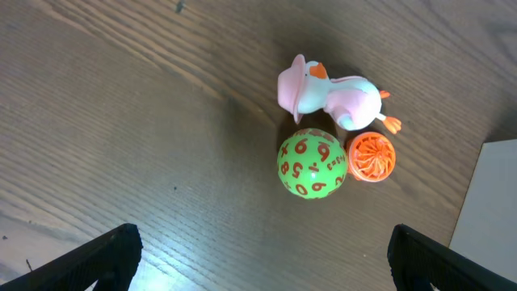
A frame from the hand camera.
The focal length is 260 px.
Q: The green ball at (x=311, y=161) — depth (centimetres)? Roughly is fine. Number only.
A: 22
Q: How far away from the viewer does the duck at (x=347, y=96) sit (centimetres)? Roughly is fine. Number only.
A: 25
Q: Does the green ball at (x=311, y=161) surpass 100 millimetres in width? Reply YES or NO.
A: NO.
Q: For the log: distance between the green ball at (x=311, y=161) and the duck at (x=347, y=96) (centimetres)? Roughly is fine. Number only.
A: 8
